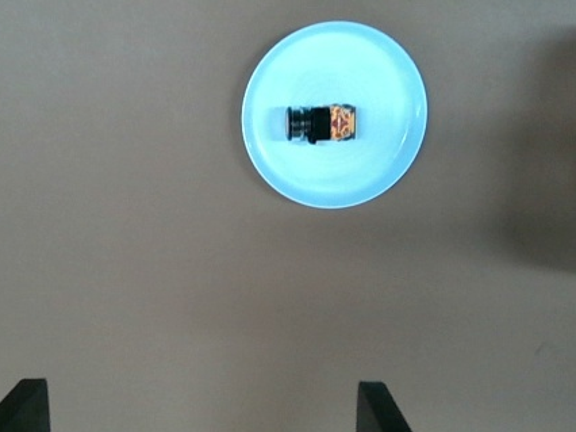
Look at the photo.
The approach-axis offset between the TCP and the orange switch at pixel (x=323, y=123) is 363 millimeters.
Measured at the fingertips, my distance to the light blue plate at pixel (x=272, y=157) is 407 millimeters.
To face the orange switch at pixel (x=323, y=123) head-on, the hand should translate 96 millimeters to the right and 117 millimeters up.
